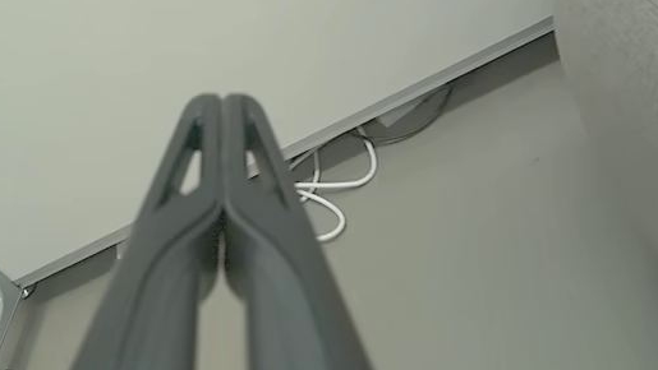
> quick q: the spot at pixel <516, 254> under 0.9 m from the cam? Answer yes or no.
yes
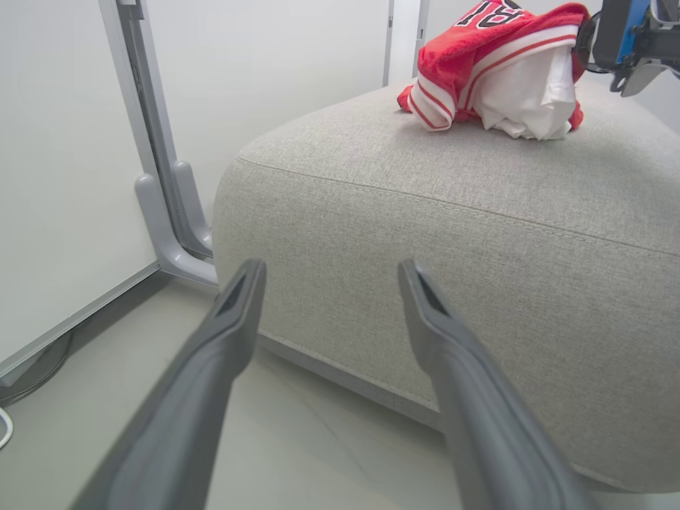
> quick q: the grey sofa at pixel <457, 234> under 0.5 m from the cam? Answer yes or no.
yes
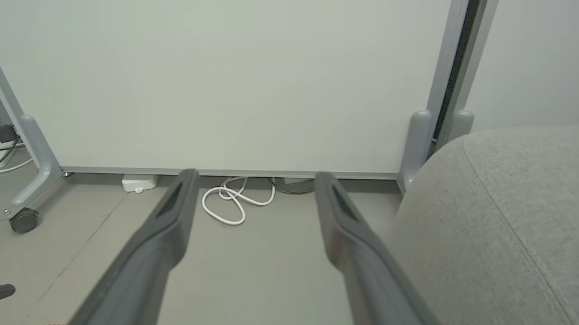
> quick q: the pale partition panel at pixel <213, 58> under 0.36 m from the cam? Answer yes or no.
no
